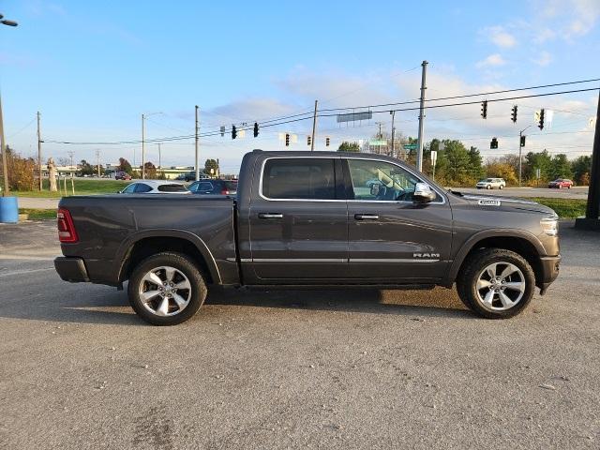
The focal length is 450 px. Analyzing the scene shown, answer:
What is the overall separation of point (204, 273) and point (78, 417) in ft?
7.12

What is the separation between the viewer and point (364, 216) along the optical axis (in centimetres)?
485

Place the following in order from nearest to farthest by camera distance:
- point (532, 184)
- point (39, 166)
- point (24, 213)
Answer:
point (24, 213) → point (39, 166) → point (532, 184)

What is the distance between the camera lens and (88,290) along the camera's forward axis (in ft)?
21.2

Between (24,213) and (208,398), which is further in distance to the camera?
(24,213)

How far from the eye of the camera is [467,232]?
16.1 ft

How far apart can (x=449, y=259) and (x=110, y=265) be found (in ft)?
12.1

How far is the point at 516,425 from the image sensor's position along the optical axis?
2.94 m

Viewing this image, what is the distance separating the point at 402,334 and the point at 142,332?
2.68 m

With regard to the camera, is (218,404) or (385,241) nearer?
(218,404)

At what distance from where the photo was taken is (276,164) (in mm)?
4992

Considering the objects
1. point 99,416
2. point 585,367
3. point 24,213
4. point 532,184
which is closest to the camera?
point 99,416

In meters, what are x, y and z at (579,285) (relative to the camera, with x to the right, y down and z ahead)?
(4.16, 0.90, 6.72)

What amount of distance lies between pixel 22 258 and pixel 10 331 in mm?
5650

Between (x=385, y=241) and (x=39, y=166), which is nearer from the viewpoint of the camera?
(x=385, y=241)

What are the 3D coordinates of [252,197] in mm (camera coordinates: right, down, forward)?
(-511, -298, 4875)

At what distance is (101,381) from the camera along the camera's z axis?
3.58 metres

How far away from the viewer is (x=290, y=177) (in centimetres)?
498

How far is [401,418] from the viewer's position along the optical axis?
3.02m

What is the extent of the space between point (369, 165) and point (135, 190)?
1227 centimetres

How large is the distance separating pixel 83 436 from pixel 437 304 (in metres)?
4.15

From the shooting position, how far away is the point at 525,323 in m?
4.90

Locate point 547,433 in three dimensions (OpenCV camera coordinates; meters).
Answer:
(1.55, 1.31, 2.84)
